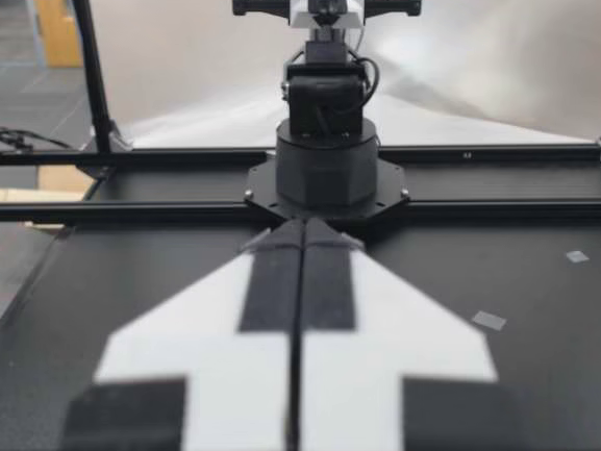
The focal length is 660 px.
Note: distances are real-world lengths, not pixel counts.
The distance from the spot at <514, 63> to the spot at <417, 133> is 18.4 centimetres.
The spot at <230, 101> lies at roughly 106.6 centimetres from the camera.
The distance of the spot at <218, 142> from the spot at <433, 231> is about 43.4 centimetres.
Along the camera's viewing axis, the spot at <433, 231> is 79.8 centimetres out.
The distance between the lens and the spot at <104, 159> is 103.0 centimetres.
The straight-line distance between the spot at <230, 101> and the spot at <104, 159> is 21.8 centimetres.
